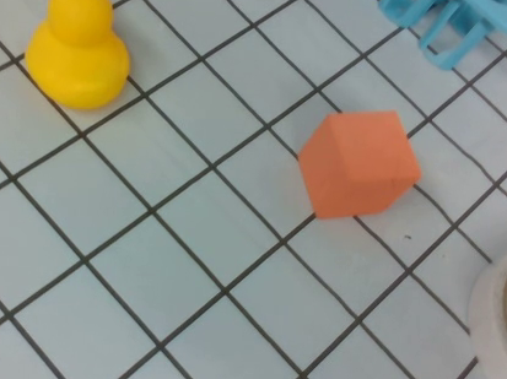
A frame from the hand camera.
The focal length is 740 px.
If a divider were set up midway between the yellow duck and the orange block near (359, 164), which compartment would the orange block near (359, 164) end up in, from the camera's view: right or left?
right

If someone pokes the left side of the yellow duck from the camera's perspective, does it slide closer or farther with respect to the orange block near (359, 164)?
closer

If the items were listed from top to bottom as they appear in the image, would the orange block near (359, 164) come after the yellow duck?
yes

